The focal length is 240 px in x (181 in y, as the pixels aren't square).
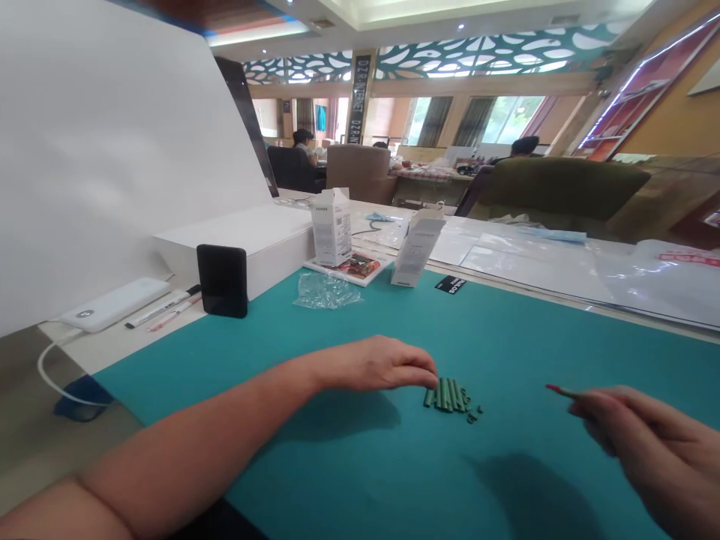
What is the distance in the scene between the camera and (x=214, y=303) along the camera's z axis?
39.5cm

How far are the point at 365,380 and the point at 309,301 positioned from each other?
263 mm

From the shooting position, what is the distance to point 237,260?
0.36 metres

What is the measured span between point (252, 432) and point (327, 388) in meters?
0.08

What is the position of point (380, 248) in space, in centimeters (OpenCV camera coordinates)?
(5.9, -8.6, 72.4)

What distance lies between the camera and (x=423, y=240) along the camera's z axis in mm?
467

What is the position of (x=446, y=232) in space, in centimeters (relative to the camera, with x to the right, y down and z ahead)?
(32.5, -19.1, 94.5)

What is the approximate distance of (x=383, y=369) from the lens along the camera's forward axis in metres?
0.22

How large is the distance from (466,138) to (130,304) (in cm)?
768.4

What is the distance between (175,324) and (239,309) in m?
0.11

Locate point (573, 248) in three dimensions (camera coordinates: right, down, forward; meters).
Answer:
(0.752, -0.100, 0.922)

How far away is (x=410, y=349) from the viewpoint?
24.3cm

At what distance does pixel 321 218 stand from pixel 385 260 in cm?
24.2

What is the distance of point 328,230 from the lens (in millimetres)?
506

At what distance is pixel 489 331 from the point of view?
1.512 feet

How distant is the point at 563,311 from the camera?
20.54 inches

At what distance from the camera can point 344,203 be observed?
519mm

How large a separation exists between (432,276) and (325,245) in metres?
0.29
